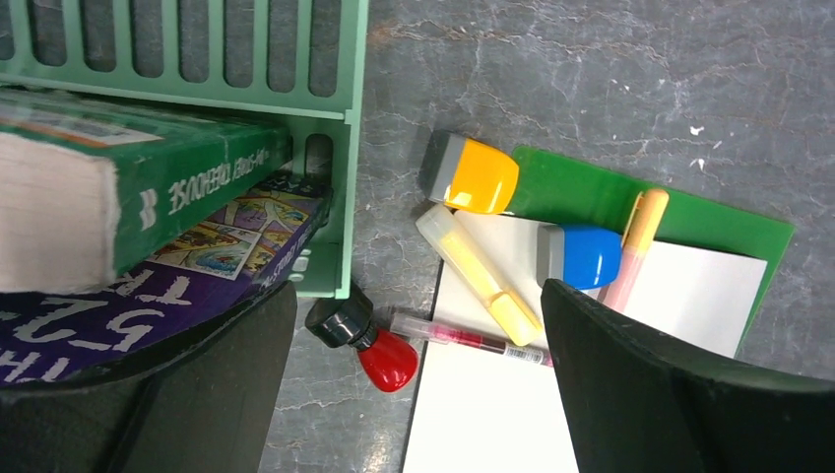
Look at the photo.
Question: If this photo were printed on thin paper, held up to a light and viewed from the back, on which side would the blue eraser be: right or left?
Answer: left

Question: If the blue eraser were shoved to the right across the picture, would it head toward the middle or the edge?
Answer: the edge

